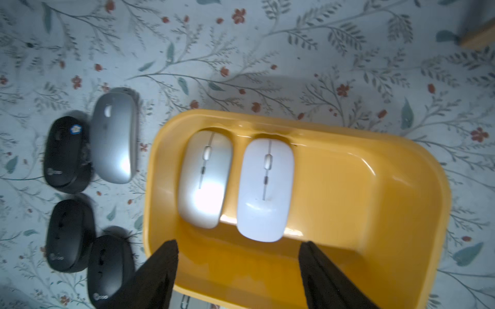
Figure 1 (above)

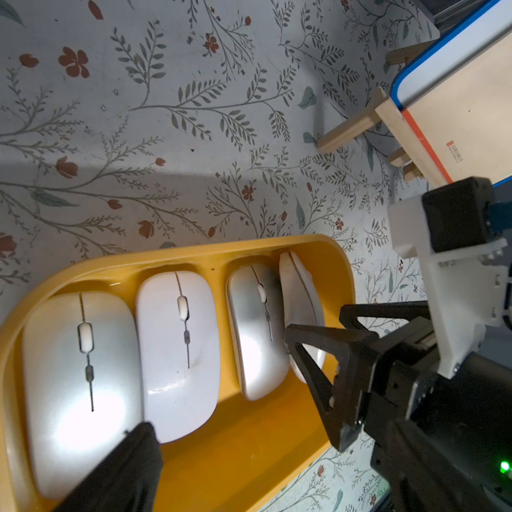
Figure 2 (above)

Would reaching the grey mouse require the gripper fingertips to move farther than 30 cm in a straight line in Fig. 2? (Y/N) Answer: N.
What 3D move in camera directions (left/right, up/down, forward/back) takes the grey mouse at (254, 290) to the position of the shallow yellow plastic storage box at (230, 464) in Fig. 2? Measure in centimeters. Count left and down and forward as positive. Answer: (1.7, 12.0, -2.1)
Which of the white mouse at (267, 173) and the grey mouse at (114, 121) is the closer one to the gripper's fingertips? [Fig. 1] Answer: white mouse
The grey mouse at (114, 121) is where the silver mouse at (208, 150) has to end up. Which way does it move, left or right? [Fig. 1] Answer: left
